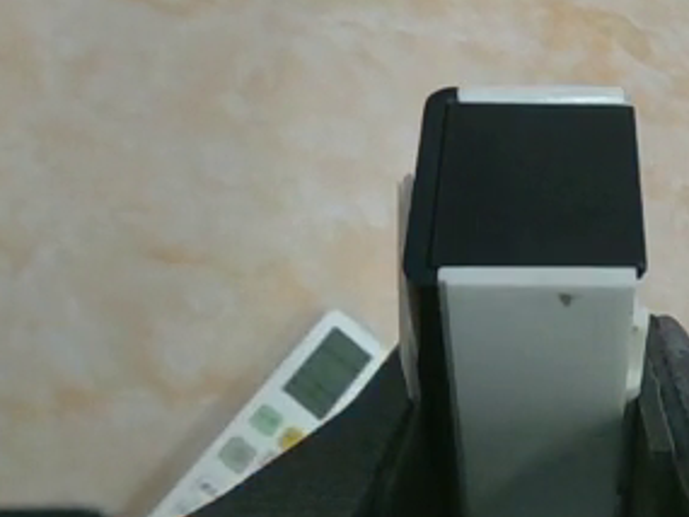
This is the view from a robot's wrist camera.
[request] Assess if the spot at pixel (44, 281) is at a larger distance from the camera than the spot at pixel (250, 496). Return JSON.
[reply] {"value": true}
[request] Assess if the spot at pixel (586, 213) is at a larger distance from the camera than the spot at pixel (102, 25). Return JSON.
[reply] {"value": false}
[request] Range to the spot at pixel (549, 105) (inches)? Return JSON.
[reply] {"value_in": 4}
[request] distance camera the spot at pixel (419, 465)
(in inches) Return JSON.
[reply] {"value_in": 4}
